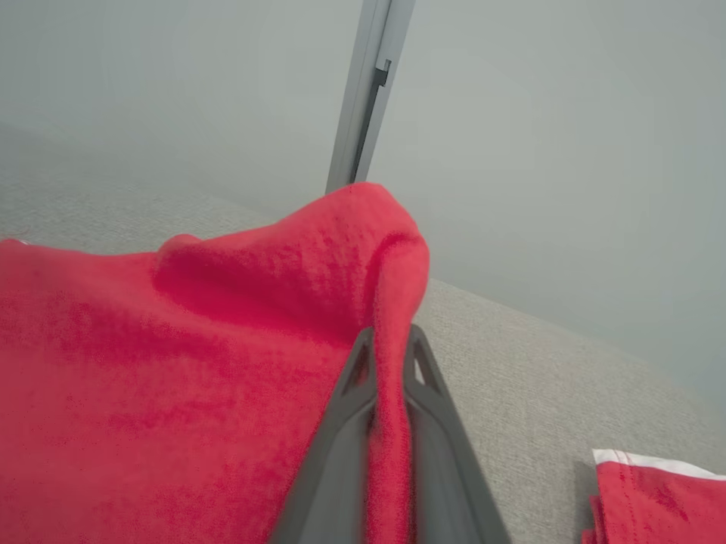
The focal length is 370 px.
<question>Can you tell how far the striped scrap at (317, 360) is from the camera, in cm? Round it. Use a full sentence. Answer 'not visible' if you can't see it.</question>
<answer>not visible</answer>
<question>Of the surface at (458, 194) and the surface at (633, 493), which one is farther from the camera? Use a full sentence.</question>
<answer>Of the surface at (633, 493) and the surface at (458, 194), the more distant from the viewpoint is the surface at (458, 194).</answer>
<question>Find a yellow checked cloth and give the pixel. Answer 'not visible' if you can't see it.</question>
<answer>not visible</answer>
